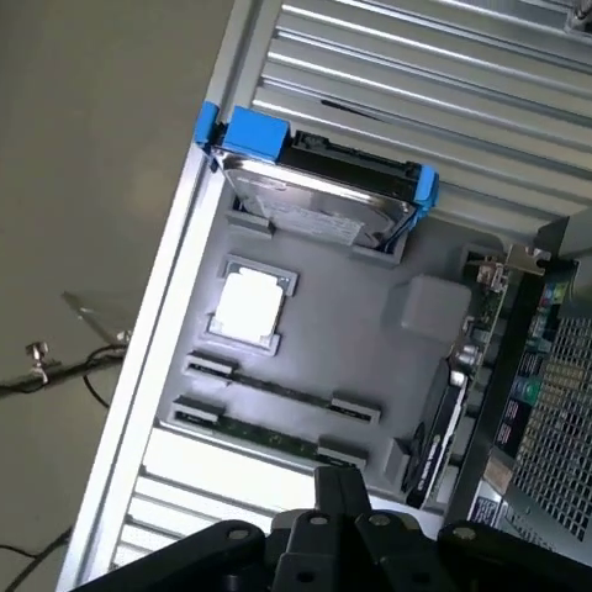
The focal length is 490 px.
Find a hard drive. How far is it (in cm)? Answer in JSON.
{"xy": [321, 190], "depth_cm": 22.5}
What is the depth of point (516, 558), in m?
0.09
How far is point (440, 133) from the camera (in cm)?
37.6
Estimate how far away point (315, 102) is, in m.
0.38
